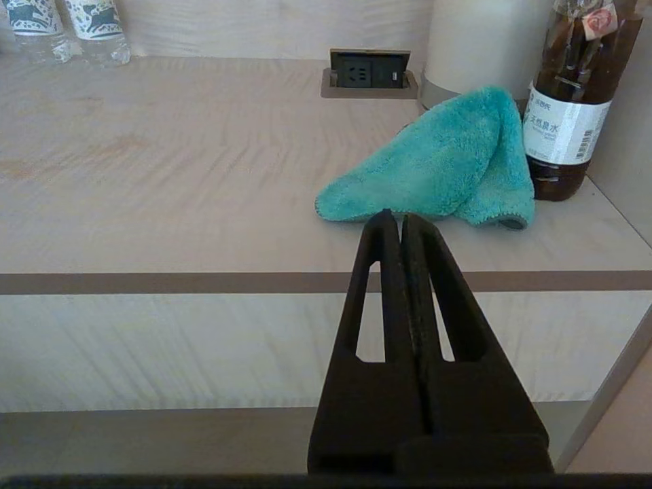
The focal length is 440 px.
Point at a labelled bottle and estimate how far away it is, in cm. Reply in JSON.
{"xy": [594, 28], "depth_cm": 28.2}
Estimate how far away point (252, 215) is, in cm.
36.1
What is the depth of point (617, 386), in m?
0.382
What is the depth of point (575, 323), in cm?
32.5
